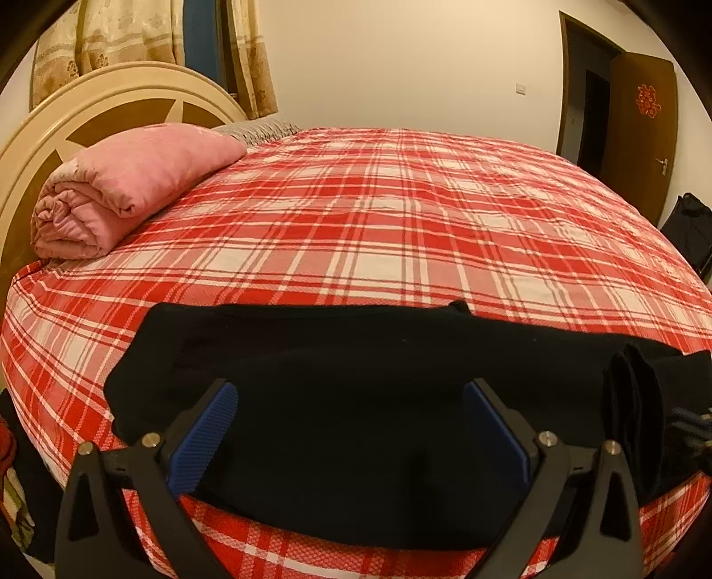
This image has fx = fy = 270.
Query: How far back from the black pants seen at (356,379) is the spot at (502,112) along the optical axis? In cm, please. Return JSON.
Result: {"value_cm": 132}
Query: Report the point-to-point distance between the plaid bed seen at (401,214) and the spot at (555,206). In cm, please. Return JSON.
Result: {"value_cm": 35}
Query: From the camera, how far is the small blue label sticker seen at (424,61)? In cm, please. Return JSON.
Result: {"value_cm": null}
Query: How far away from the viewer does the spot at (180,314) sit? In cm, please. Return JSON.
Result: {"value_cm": 19}
